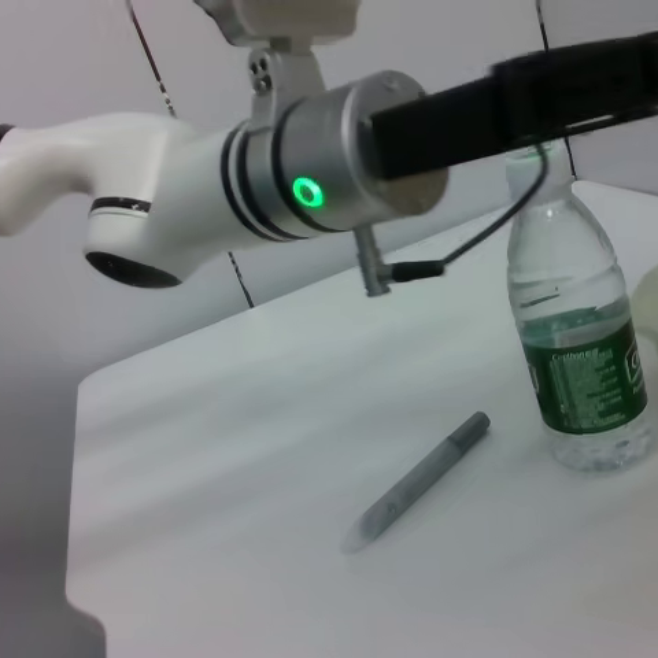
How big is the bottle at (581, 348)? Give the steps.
Physical size ~ 16.0 cm
Edge pixels: (542, 188), (612, 470)
Apparent size = sqrt((612 - 542)**2 + (470 - 188)**2) = 291 px
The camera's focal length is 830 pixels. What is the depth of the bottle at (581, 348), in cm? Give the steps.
Depth = focal length * physical size / apparent size = 830 * 16.0 / 291 = 45.6 cm
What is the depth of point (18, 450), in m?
0.866
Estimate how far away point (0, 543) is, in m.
0.889
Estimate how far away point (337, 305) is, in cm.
82.4
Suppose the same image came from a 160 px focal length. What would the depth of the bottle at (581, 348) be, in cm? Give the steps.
Depth = focal length * physical size / apparent size = 160 * 16.0 / 291 = 8.8 cm
